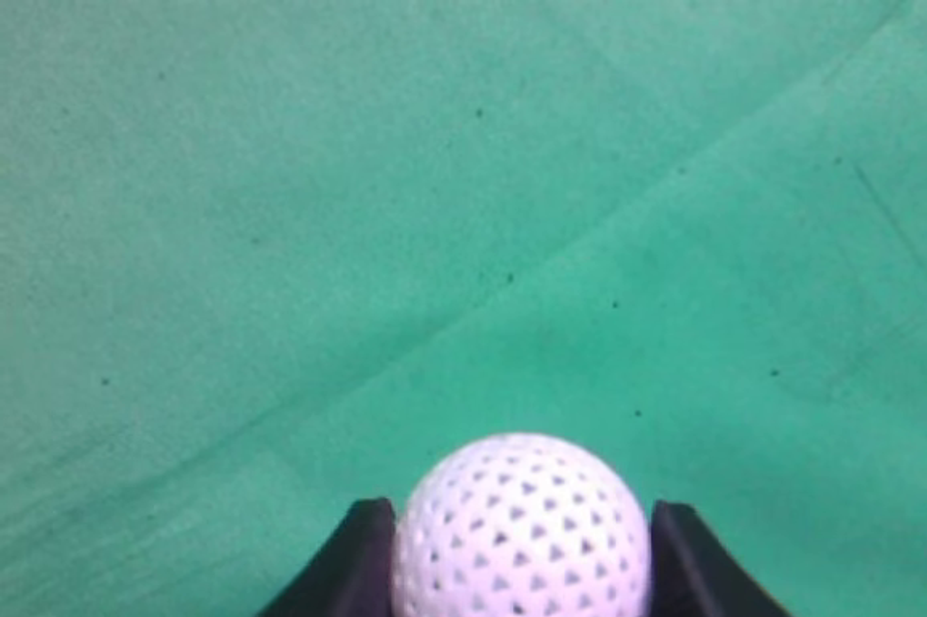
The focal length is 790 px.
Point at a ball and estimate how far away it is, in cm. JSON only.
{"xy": [523, 572], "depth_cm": 9.9}
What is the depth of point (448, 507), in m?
0.105
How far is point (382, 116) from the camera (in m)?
0.134
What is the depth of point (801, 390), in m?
0.145
